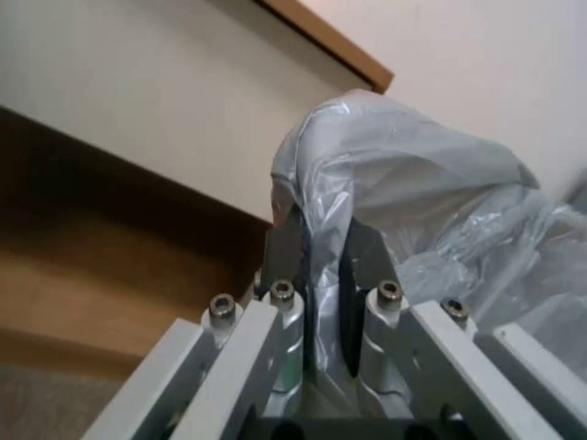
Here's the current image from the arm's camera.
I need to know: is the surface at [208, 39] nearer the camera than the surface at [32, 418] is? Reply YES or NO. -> YES
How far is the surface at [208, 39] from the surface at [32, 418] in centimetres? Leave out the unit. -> 40.2
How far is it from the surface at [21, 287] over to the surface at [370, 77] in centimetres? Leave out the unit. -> 47.4
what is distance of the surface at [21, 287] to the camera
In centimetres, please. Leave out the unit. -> 38.9
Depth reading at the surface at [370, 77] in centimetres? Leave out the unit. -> 25.2
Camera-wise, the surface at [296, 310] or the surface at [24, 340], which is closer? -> surface at [296, 310]
